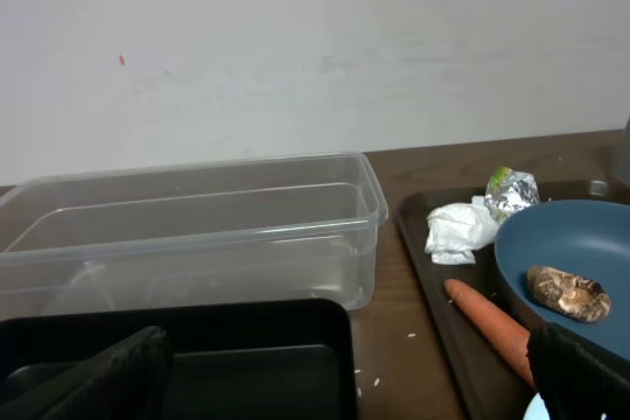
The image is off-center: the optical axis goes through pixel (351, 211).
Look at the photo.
If the gripper had to move its fingertip point to the white tissue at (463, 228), what x, y, z displacement in centimeters along the camera axes (x right, y down, z forward) would that be?

(11.8, -1.5, 30.3)

Where does the carrot lie, in centimeters, relative to the point between the gripper's closed fingertips? Use camera axes x right, y down, z forward.

(11.1, 5.4, 17.8)

